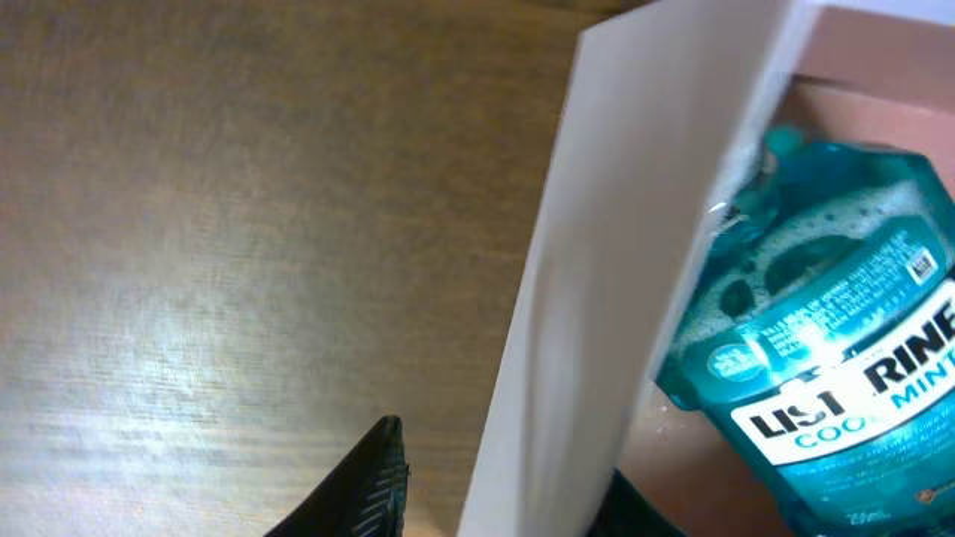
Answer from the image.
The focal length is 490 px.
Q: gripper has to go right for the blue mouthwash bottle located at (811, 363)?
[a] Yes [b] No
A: [a] Yes
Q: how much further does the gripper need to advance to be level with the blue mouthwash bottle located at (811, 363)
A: 2.0cm
